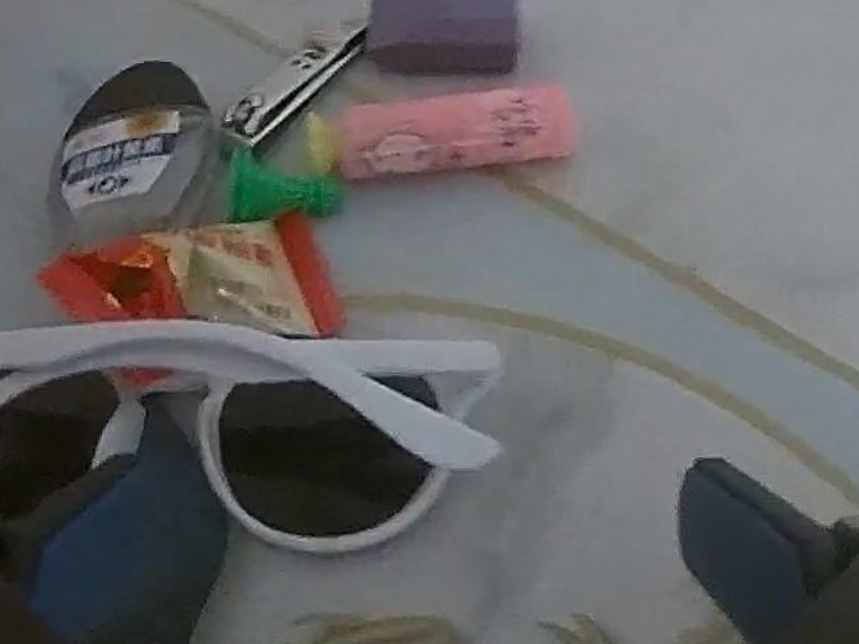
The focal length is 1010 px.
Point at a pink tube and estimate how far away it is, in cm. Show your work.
Location: (459, 131)
Opposite edges: (334, 144), (576, 118)
Size in the image = sqrt((576 - 334)**2 + (144 - 118)**2) = 243 px
Physical size ~ 5.4 cm
Distance from the camera = focal length * physical size / size in the image = 1010 * 5.4 / 243 = 22.4 cm
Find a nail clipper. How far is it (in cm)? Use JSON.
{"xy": [299, 94], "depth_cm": 23.8}
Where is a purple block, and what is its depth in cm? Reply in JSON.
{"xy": [445, 28], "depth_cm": 23.9}
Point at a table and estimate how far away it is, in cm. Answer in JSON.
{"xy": [848, 73], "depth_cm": 24.7}
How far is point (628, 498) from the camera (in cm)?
17.9
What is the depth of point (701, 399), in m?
0.19
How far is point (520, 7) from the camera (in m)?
0.26
